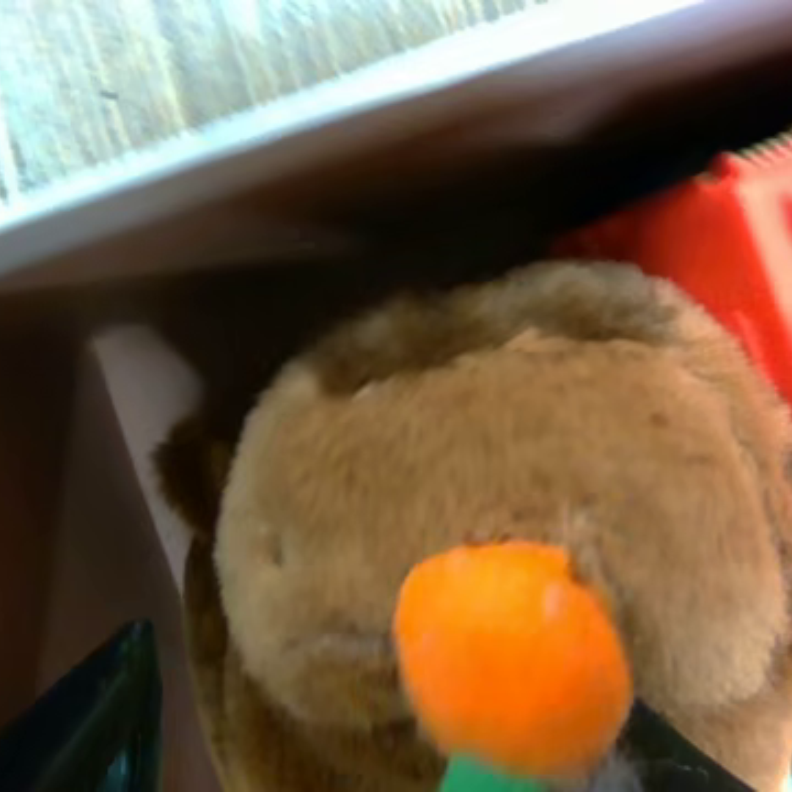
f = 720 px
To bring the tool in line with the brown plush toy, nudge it right.
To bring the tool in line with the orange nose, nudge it right.
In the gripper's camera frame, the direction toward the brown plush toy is up.
